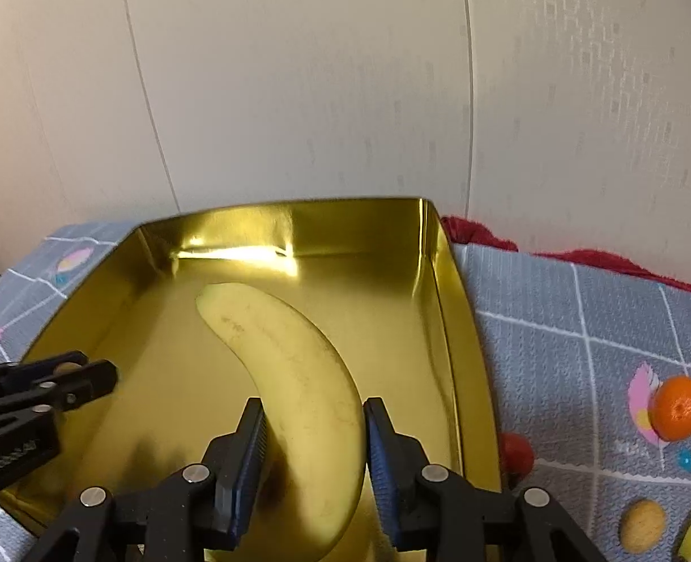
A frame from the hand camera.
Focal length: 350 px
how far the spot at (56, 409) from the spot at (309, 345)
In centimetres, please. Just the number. 11.0
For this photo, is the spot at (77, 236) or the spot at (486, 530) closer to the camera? spot at (486, 530)
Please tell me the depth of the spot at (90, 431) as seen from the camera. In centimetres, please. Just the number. 16.7
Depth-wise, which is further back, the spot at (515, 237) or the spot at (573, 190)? spot at (515, 237)
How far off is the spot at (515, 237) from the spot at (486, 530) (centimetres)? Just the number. 31.0
